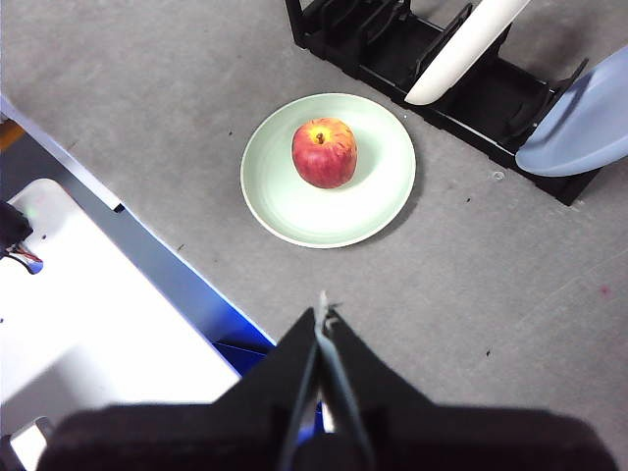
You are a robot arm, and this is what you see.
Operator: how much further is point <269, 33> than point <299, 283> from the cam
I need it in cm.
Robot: 13.6
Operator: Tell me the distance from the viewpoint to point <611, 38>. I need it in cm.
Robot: 55.2
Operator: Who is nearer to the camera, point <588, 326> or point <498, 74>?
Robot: point <588, 326>
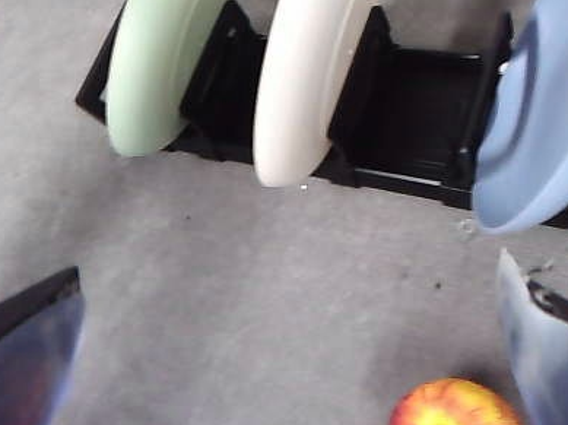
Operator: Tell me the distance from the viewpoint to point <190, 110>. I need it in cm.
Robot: 50.5
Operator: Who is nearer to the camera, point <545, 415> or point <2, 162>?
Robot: point <545, 415>
